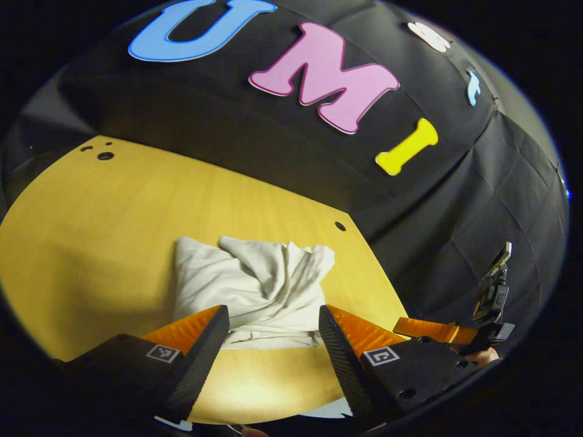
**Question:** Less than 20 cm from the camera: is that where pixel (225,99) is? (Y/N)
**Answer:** N

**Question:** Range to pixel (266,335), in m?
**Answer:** The depth is 0.255 m.

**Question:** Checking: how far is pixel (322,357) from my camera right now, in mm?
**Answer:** About 277 mm from the camera.

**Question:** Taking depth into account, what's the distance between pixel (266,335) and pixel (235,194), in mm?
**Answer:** Estimated: 421 mm.

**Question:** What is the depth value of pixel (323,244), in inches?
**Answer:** About 24.3 in from the camera.

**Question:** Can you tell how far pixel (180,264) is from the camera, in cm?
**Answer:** Close to 26.3 cm.

